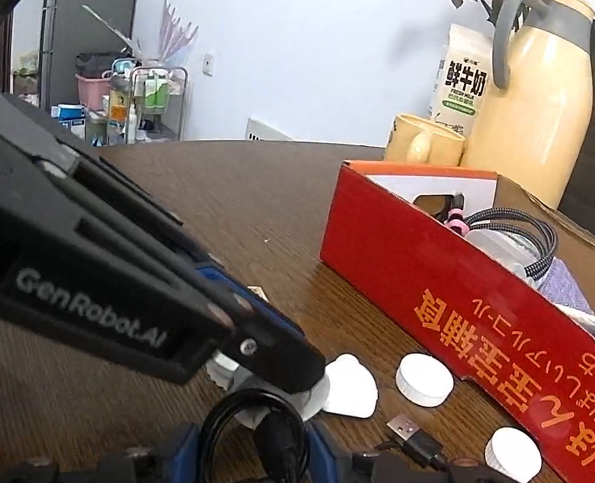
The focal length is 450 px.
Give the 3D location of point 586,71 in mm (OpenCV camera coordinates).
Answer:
(344, -220, 425)

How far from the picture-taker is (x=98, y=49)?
2.373 metres

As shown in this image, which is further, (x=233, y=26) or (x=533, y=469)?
(x=233, y=26)

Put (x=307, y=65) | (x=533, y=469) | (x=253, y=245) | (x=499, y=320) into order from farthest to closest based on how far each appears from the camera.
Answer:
1. (x=307, y=65)
2. (x=253, y=245)
3. (x=499, y=320)
4. (x=533, y=469)

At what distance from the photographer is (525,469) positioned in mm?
169

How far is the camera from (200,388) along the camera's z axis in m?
0.186

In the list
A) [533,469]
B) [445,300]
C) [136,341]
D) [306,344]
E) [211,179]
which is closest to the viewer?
[136,341]

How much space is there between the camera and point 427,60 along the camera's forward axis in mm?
861

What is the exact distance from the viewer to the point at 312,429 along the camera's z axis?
4.70 inches

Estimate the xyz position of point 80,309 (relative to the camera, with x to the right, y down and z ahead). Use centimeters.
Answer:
(-3.9, 1.1, 7.3)

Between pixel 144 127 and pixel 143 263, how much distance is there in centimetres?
195.2

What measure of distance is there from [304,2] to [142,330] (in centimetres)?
128.9

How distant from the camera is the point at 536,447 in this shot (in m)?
0.181

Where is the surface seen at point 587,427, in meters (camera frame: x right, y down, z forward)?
(0.141, 0.079, 0.166)

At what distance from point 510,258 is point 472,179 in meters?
0.105

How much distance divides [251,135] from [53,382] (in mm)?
1335

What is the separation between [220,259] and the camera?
0.290m

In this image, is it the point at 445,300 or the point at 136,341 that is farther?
the point at 445,300

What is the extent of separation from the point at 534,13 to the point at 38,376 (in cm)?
59.1

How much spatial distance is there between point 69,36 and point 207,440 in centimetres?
283.3

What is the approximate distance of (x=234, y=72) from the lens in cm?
149.2

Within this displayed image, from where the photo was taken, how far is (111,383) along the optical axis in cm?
17.7

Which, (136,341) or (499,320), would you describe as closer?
(136,341)
